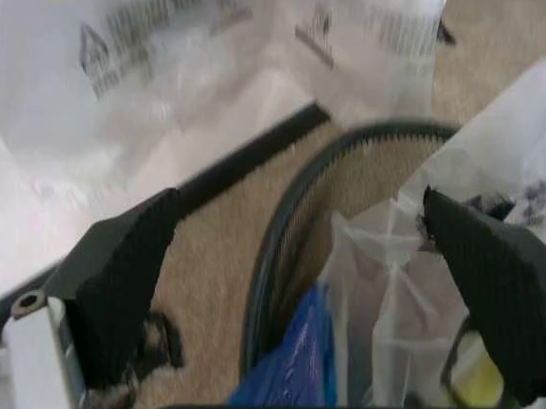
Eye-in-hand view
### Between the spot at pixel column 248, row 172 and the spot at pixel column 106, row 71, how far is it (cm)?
29.8cm.

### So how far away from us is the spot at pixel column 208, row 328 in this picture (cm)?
38.7cm.

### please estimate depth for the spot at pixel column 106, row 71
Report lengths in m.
0.189m.

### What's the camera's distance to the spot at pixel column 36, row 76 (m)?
0.160m.

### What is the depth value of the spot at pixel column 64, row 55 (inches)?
6.6in.

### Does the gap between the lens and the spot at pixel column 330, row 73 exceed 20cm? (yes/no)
Yes.

